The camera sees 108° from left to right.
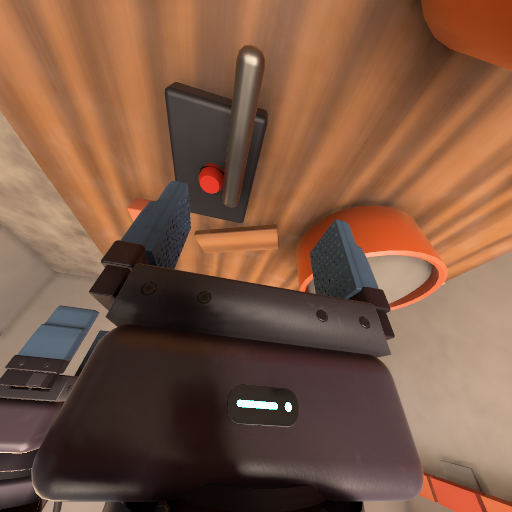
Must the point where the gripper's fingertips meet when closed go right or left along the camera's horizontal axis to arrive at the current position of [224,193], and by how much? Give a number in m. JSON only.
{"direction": "left", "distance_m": 0.037}

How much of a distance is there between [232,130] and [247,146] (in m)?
0.02

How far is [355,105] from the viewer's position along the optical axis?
0.561ft

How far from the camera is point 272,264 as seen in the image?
379mm

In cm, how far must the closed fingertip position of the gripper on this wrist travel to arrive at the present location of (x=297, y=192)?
14.2

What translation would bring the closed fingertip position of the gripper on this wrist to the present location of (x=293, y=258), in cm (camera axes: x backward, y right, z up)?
(-22.9, 7.1, -2.8)

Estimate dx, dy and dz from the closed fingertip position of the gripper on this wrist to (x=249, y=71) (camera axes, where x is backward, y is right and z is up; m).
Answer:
(0.006, -0.006, 0.102)

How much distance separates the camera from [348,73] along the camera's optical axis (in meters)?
0.15

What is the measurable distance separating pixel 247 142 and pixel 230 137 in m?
0.01

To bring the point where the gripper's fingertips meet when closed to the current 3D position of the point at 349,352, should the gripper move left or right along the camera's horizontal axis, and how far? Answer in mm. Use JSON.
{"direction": "right", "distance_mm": 31}

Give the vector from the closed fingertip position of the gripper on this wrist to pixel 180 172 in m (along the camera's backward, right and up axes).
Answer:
(-0.075, -0.086, 0.070)

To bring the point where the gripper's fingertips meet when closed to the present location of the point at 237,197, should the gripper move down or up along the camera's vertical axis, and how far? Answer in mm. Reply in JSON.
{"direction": "up", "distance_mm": 43}

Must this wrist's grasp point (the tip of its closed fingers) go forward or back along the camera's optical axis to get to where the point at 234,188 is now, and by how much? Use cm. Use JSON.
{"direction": "forward", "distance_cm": 6.4}

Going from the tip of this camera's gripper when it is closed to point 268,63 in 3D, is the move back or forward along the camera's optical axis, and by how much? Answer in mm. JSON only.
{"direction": "forward", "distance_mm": 24}

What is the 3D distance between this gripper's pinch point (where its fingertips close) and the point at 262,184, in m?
0.13

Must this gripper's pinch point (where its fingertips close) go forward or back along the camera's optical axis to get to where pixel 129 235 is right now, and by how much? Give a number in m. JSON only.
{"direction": "back", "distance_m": 0.052}

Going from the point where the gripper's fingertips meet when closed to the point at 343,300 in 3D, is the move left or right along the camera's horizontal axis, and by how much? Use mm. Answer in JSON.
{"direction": "right", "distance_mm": 34}

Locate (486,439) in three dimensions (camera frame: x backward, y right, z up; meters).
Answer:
(-1.267, 1.590, -1.266)

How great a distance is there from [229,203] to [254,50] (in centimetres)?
12.0

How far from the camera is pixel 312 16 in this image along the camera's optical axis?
0.13 m
